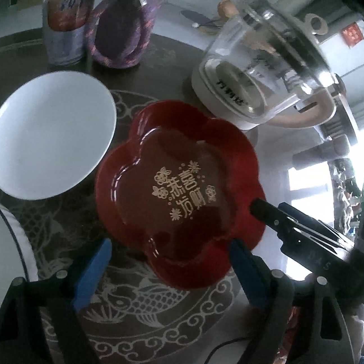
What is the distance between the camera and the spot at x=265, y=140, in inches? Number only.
11.1
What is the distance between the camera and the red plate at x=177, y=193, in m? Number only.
0.177
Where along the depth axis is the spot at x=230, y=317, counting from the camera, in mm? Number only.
177
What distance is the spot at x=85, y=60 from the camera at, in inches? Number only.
6.7
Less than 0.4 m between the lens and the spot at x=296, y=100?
Yes
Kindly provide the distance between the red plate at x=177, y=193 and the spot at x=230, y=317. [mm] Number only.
188
